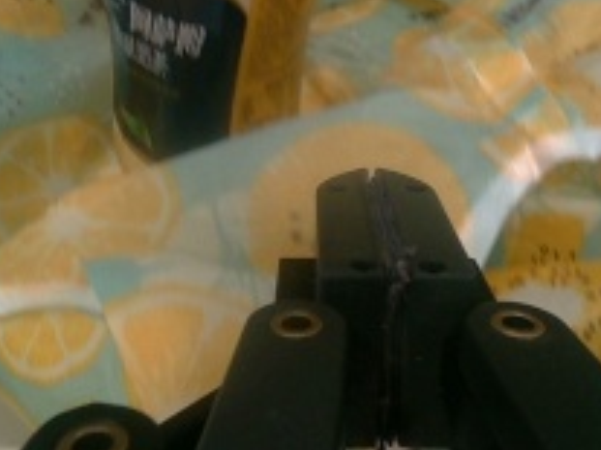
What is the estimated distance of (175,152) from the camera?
0.165 meters

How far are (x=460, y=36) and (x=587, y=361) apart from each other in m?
0.112

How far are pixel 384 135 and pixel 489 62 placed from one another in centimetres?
3.7

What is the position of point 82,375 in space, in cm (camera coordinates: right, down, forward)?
(-4.8, 3.3, 14.2)

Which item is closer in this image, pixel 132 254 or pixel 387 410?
pixel 387 410

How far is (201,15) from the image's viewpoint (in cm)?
12.9

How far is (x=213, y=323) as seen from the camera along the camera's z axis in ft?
0.384

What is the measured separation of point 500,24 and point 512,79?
21mm

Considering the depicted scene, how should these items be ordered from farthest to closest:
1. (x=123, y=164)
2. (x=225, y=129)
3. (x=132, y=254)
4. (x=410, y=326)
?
(x=123, y=164)
(x=225, y=129)
(x=132, y=254)
(x=410, y=326)

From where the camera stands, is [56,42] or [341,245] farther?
[56,42]

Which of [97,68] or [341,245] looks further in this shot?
[97,68]

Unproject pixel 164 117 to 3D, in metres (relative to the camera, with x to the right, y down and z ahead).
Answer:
(-0.034, -0.027, 0.156)

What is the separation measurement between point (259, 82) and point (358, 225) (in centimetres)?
7.0

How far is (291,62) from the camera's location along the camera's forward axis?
15.7cm

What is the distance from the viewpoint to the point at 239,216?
13.6 cm

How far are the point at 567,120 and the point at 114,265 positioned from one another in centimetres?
10.4

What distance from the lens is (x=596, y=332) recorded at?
0.130 meters

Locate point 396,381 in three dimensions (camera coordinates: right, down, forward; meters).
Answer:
(0.012, 0.020, 0.081)

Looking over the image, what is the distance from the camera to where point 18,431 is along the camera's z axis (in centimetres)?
15.1

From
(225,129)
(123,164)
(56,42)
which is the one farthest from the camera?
(123,164)

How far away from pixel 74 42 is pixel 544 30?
5.17 inches

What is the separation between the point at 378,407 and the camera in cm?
8.2

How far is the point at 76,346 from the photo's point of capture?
141mm
